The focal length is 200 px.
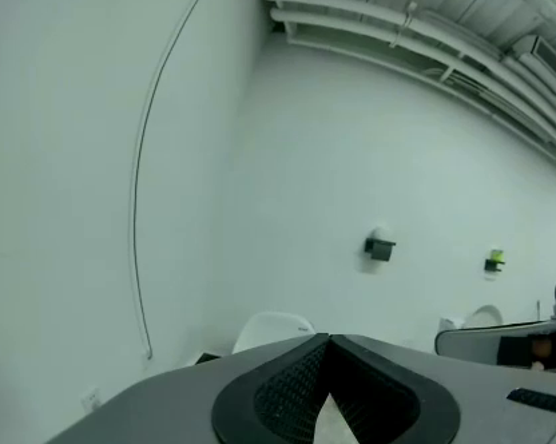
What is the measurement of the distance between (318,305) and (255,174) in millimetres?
962

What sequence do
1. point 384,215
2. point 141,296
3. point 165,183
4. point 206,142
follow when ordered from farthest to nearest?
point 384,215, point 206,142, point 165,183, point 141,296

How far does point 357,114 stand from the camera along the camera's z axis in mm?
1283

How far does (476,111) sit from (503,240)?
123.0cm

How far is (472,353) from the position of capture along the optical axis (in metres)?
0.09

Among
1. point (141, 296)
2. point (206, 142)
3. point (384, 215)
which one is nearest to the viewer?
point (141, 296)

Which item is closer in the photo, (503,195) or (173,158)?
(173,158)

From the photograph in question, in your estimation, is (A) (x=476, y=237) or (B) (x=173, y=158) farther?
(A) (x=476, y=237)

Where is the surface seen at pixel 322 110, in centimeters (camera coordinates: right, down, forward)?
(28.6, -79.2, 131.0)

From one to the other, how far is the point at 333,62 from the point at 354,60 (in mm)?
179

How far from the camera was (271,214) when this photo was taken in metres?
1.32

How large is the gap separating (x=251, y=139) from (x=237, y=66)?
19.14 inches

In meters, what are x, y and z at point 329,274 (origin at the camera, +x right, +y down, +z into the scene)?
(0.329, 0.347, 1.262)

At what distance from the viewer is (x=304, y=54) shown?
52.99 inches

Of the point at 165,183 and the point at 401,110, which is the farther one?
the point at 401,110

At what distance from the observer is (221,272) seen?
133.7cm

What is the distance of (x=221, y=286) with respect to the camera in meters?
1.33

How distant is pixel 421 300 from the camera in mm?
1176

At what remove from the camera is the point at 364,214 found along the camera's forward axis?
1.25m

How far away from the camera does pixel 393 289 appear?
120.6 centimetres

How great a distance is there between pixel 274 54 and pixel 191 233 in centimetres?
144.7

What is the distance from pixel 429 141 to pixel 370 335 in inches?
60.70

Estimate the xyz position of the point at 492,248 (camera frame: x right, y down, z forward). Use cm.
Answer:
(179.3, 20.2, 111.0)
